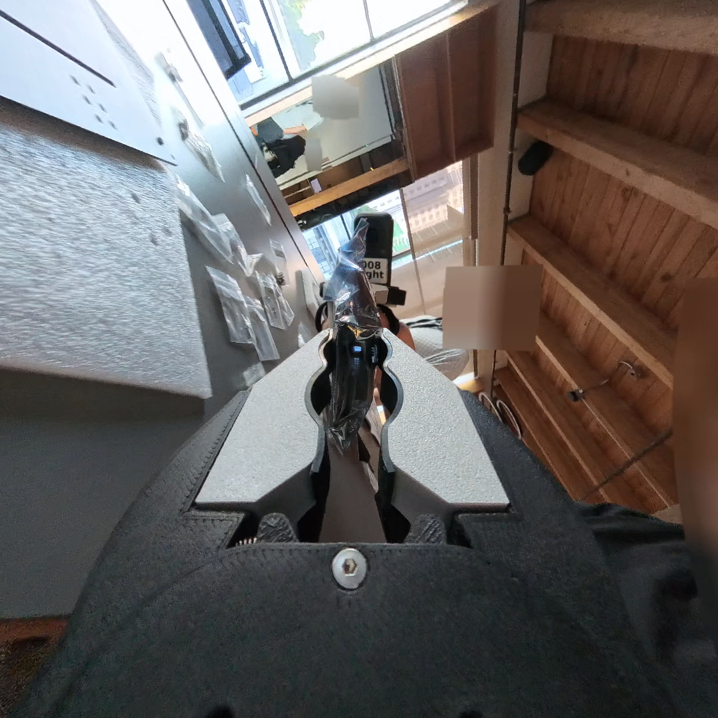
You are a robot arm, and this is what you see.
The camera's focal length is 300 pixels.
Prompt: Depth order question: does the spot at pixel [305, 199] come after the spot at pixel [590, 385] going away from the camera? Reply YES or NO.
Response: NO.

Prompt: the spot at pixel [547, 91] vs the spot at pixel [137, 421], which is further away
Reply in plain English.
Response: The spot at pixel [547, 91] is the farther one.

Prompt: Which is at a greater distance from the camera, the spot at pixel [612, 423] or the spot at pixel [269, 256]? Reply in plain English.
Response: My answer is the spot at pixel [612, 423].

